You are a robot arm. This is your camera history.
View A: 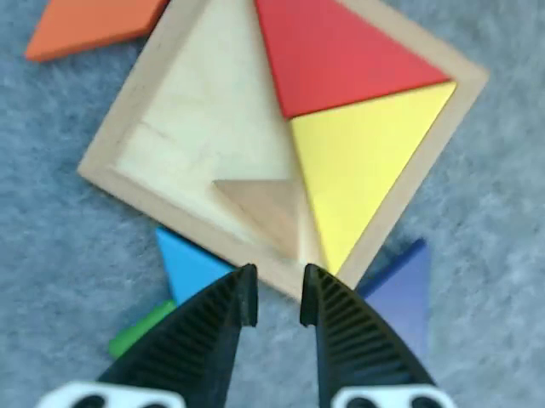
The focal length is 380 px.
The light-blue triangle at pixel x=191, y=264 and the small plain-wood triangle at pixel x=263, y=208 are 38 mm apart.
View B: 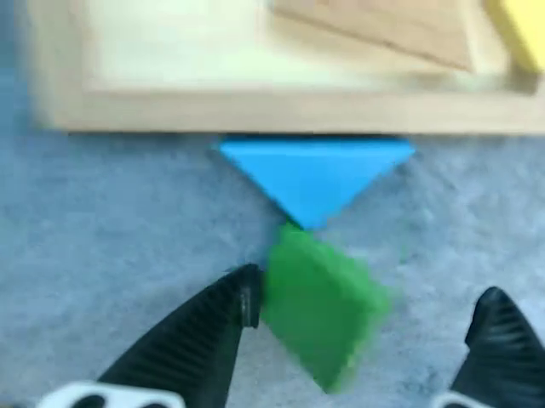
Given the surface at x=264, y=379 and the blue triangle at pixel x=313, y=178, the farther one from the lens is the surface at x=264, y=379.
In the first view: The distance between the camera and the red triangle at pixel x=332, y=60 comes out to 151 mm.
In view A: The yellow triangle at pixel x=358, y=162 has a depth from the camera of 156 mm.
